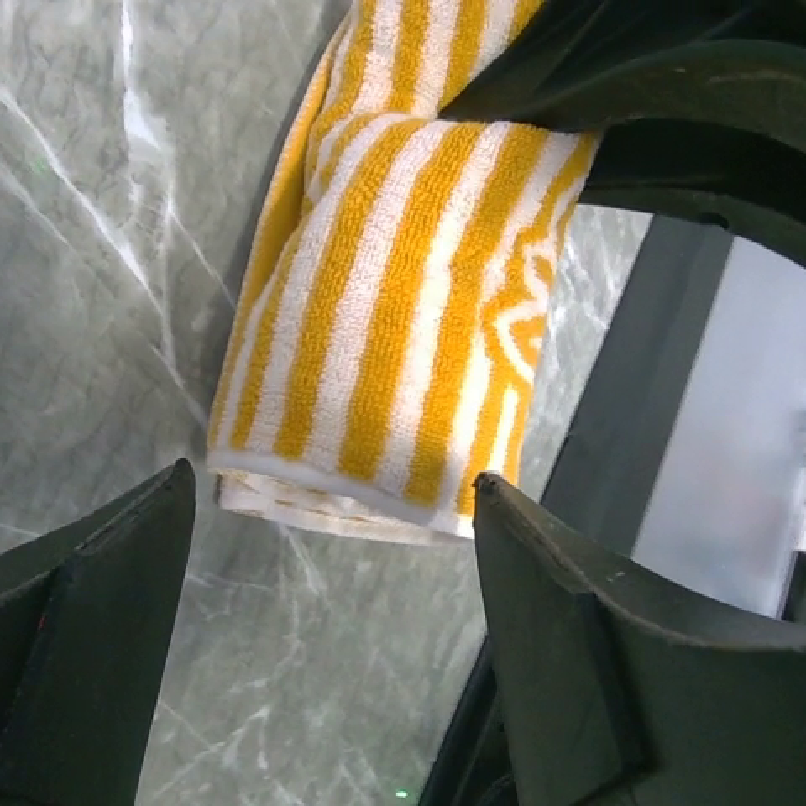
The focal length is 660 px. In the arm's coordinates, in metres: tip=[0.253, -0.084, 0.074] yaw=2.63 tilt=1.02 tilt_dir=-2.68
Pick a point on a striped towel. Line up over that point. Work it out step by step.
Striped towel: at (375, 385)
Going straight down, the gripper lands at: (313, 479)
Offset right in the picture ≈ 0.013 m
Offset up in the picture ≈ 0.021 m
Picture right, in the arm's axes = (cos(yaw), sin(yaw)) = (cos(2.63), sin(2.63)) = (-0.872, 0.490)
Picture up, in the arm's axes = (-sin(yaw), cos(yaw)) = (-0.490, -0.872)
Move = offset right × picture right + offset up × picture up = 0.013 × (-0.872, 0.490) + 0.021 × (-0.490, -0.872) = (-0.022, -0.012) m
Target = tip + move = (0.253, -0.084) + (-0.022, -0.012) = (0.231, -0.096) m
Distance to move = √((-0.022)² + (-0.012)²) = 0.025 m
Already lined up (within 0.02 m)? 0.025 ≥ 0.02, so no
